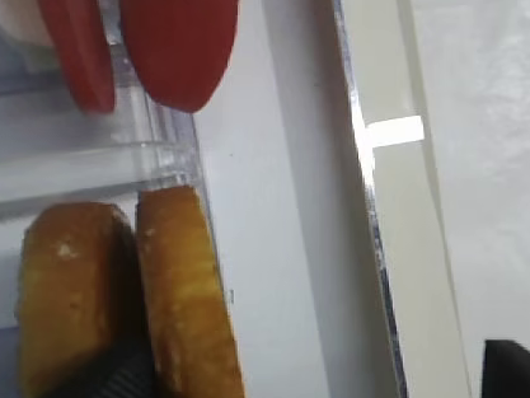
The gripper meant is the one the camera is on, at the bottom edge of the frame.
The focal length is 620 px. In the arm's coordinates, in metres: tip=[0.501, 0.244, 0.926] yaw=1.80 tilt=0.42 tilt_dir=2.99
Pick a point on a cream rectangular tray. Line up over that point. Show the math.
Cream rectangular tray: at (397, 232)
Going straight down, the gripper lands at: (266, 320)
Error right in the image: about 0.049 m
Error up in the image: about 0.033 m
Image right, in the arm's axes = (cos(yaw), sin(yaw)) = (cos(1.80), sin(1.80)) = (-0.227, 0.974)
Image up, in the arm's axes = (-sin(yaw), cos(yaw)) = (-0.974, -0.227)
Move = error right * image right + error up * image up = 0.049 * (-0.227, 0.974) + 0.033 * (-0.974, -0.227) = (-0.043, 0.040) m
Target = tip + move = (0.501, 0.244) + (-0.043, 0.040) = (0.458, 0.284) m
Length of the move = sqrt((-0.043)^2 + 0.040^2) = 0.059 m
Lined up before moving (within 0.02 m)? 0.059 >= 0.02, so no
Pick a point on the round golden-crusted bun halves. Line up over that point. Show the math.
Round golden-crusted bun halves: at (192, 371)
Going straight down, the gripper lands at: (266, 320)
Error right in the image: about -0.025 m
Error up in the image: about 0.003 m
Image right, in the arm's axes = (cos(yaw), sin(yaw)) = (cos(1.80), sin(1.80)) = (-0.227, 0.974)
Image up, in the arm's axes = (-sin(yaw), cos(yaw)) = (-0.974, -0.227)
Move = error right * image right + error up * image up = -0.025 * (-0.227, 0.974) + 0.003 * (-0.974, -0.227) = (0.003, -0.025) m
Target = tip + move = (0.501, 0.244) + (0.003, -0.025) = (0.504, 0.219) m
Length of the move = sqrt(0.003^2 + (-0.025)^2) = 0.025 m
Lined up before moving (within 0.02 m)? 0.025 >= 0.02, so no
